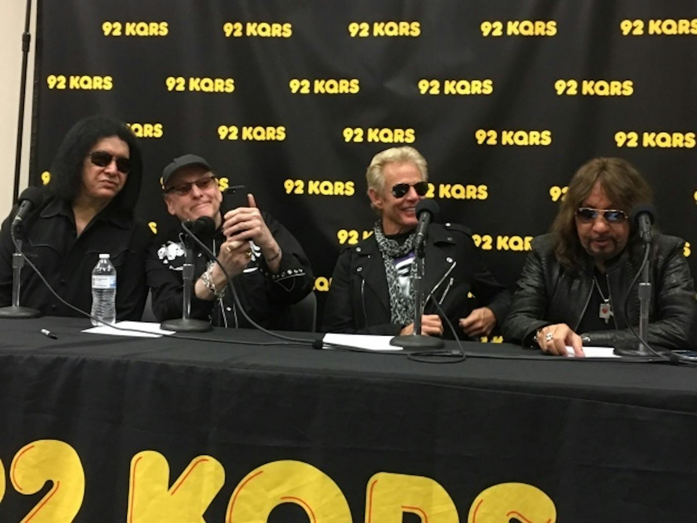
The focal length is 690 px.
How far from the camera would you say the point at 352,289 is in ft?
8.82

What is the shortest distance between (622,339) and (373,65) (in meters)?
1.56

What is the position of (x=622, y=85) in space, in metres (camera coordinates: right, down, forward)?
(1.09, -0.70, 2.75)

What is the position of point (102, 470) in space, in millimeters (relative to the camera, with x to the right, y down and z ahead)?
(-583, 494, 1639)

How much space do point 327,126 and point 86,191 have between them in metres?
1.02

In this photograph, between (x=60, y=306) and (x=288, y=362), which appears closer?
(x=288, y=362)

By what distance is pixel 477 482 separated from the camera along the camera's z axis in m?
1.49

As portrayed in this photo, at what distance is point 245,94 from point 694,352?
81.5 inches

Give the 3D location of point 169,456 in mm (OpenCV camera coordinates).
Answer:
(-414, 452, 1604)

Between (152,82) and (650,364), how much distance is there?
7.80 feet

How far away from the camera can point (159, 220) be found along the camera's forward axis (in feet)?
10.3

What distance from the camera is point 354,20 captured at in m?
2.94

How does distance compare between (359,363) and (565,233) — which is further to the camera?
(565,233)

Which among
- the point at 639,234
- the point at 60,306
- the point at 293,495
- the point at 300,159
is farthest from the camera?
the point at 300,159

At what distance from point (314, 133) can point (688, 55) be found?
1516 mm

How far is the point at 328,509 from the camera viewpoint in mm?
1529

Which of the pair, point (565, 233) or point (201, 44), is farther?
point (201, 44)

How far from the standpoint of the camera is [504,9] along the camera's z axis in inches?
111

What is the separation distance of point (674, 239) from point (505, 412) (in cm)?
114

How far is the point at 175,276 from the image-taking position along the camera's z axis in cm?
251

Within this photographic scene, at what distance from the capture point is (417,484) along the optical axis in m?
1.51

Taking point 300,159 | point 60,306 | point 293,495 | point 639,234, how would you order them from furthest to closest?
point 300,159, point 60,306, point 639,234, point 293,495

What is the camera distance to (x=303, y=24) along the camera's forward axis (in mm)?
2975
